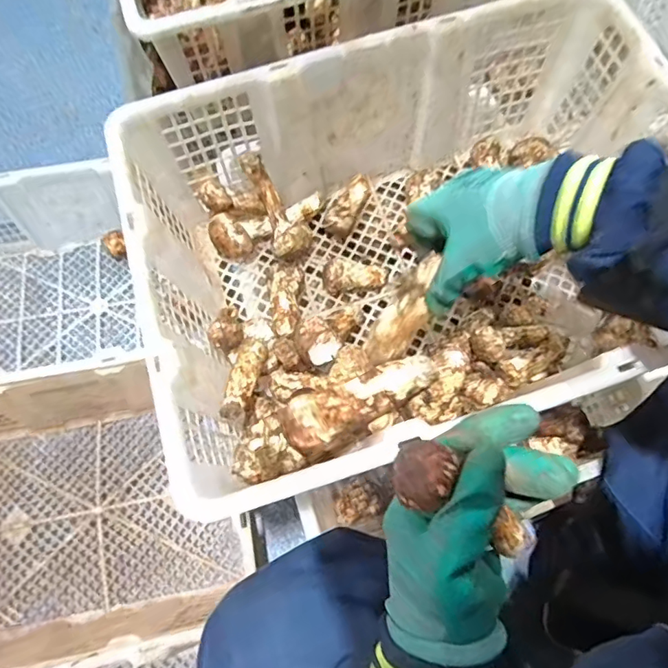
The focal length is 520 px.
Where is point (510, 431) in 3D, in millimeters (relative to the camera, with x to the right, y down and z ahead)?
(99, 54, 289)

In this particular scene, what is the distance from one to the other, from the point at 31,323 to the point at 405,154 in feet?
2.216

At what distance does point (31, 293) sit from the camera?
883 mm

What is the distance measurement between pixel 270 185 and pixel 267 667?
1.351 feet

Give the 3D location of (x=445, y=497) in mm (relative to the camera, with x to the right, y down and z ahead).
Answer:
(57, 83, 263)

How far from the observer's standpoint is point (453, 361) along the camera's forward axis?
44.5 centimetres

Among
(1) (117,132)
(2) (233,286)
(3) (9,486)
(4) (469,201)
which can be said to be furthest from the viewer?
(3) (9,486)

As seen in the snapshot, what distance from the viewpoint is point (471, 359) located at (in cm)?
48.8

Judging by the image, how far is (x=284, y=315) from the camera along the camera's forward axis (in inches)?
19.21

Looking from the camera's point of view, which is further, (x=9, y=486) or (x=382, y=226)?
(x=9, y=486)

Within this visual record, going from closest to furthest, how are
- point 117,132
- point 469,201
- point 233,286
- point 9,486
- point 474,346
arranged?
point 469,201 < point 117,132 < point 474,346 < point 233,286 < point 9,486

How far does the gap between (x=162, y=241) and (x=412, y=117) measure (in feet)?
0.954

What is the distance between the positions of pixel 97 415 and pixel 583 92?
0.810 m

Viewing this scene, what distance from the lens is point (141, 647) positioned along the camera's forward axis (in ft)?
1.909

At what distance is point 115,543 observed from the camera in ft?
2.502

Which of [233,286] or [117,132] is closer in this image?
[117,132]

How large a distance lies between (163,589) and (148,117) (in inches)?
25.30

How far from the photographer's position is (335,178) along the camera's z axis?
584 mm

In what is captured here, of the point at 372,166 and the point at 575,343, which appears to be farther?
the point at 372,166

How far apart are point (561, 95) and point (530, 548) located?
1.975ft

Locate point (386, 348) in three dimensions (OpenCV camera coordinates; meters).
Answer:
(0.046, 0.013, 0.455)

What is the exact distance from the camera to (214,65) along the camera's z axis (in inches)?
20.91

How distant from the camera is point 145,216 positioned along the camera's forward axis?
0.408 meters
